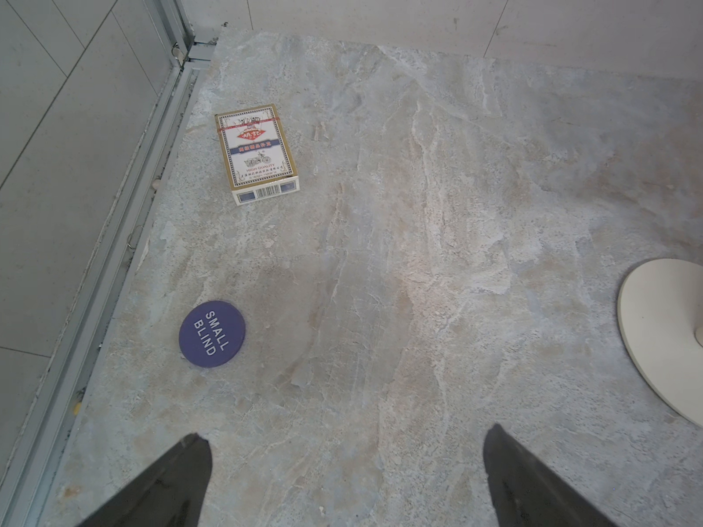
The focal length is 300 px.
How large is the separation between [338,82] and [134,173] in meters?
0.242

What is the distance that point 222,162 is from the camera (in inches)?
11.25

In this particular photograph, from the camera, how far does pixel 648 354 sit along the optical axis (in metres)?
0.233

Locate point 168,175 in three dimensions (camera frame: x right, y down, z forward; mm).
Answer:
(-173, -77, 280)

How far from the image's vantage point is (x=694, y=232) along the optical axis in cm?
29.0

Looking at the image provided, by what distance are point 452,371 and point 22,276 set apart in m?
0.339

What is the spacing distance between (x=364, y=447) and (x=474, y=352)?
0.105 metres

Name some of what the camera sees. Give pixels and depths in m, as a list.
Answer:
- purple chip (211, 333): 0.216 m
- card box (256, 155): 0.269 m

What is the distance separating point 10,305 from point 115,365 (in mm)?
98

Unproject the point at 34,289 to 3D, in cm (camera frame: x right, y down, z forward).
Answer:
(-25.6, 2.0, 23.4)

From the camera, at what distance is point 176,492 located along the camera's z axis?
0.240ft

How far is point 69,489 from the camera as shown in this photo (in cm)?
17.4

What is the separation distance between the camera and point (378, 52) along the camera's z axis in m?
0.369

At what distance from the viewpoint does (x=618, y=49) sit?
0.394m

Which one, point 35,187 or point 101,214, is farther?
point 101,214

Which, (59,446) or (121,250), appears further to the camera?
(121,250)

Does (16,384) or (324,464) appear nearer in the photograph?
(324,464)

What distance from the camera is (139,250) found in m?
0.248
